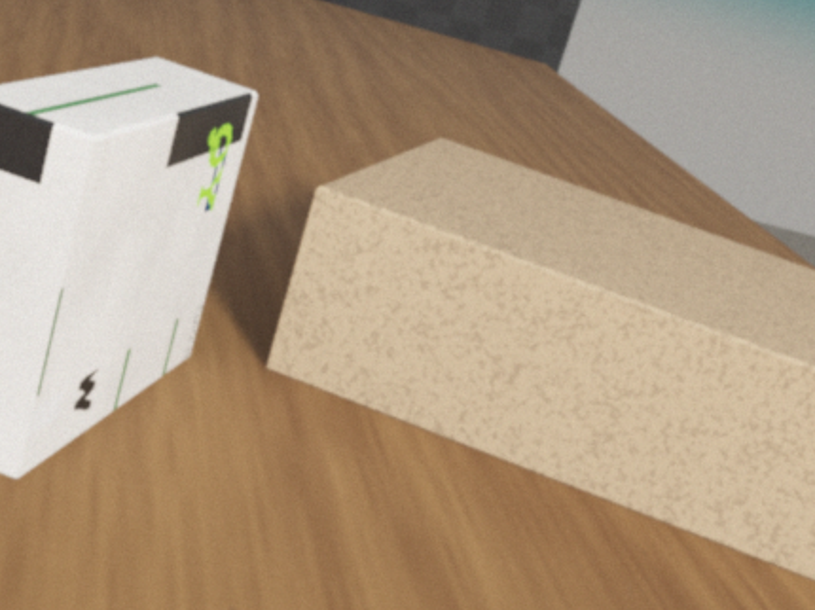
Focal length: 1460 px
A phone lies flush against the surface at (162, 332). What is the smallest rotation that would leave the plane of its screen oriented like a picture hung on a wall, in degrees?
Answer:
0
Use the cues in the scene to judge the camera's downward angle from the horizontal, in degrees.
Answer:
17
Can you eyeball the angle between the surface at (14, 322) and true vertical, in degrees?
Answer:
0
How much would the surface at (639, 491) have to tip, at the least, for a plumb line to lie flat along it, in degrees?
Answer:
0
